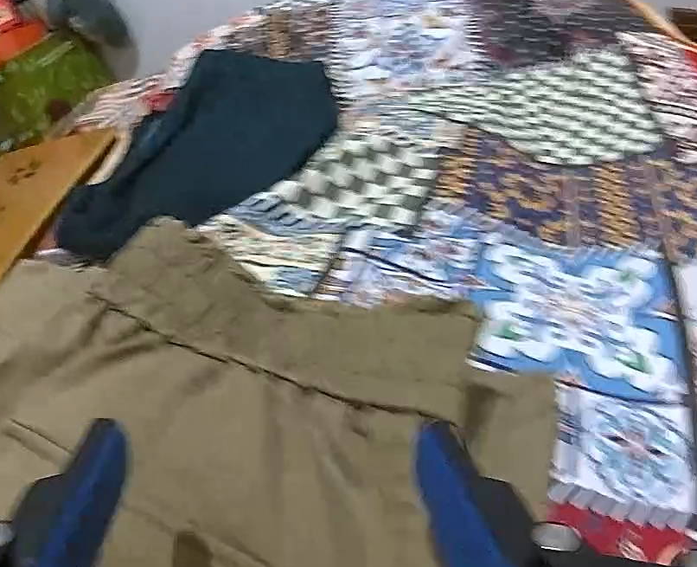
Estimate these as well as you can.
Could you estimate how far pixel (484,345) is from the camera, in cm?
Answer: Roughly 27.2cm from the viewpoint.
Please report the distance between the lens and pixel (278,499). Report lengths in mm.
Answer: 163mm.
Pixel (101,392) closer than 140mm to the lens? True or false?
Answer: false
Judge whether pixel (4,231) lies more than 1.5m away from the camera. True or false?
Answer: false
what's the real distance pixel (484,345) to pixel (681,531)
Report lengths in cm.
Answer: 13.9cm
